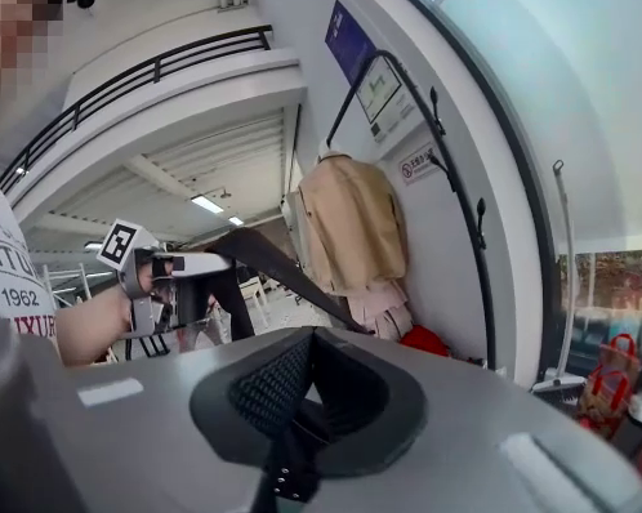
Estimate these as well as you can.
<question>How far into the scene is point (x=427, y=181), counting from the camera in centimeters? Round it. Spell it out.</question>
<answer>Seventy-four centimetres.</answer>
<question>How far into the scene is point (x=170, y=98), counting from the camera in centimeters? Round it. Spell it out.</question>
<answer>One hundred sixteen centimetres.</answer>
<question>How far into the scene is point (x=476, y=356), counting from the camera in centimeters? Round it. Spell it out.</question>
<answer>Seventy-eight centimetres.</answer>
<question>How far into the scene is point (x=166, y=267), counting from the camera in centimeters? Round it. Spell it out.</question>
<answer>Twenty-one centimetres.</answer>
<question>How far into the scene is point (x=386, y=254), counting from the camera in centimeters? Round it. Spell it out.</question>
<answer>One hundred one centimetres.</answer>
